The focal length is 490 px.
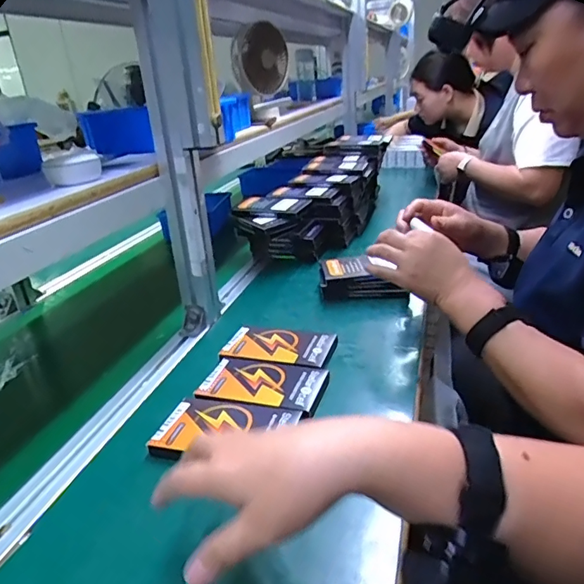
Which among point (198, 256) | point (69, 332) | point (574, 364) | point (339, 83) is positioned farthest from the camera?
point (339, 83)

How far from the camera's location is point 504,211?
1.20 metres

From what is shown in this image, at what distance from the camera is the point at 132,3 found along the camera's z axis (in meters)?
0.55

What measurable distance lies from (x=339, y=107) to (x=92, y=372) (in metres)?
1.19

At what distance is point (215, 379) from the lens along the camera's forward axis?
561 millimetres

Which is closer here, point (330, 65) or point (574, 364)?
point (574, 364)

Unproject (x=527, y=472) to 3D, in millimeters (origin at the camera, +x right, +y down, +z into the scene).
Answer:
(139, 107, 289)

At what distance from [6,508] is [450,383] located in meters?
0.55

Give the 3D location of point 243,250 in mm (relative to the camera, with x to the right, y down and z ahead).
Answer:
(-98, -84, 991)

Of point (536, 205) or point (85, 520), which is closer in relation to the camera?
point (85, 520)

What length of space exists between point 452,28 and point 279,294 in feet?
1.46

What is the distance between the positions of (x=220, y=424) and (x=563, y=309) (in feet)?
1.28

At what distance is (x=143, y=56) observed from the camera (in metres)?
0.57

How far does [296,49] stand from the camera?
1473 millimetres

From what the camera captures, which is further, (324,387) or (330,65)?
(330,65)

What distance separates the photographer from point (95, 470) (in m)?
0.47

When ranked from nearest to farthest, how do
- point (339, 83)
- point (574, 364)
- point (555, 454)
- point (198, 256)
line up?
point (555, 454), point (574, 364), point (198, 256), point (339, 83)

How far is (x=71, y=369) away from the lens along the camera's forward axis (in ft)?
2.92

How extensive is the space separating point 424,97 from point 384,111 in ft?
3.35

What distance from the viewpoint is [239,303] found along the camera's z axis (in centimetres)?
76.7

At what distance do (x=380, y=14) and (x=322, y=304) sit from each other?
2.06 metres

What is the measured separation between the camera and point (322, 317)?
27.41 inches

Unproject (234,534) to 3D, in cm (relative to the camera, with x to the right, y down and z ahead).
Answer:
(-3.3, 14.0, 28.1)
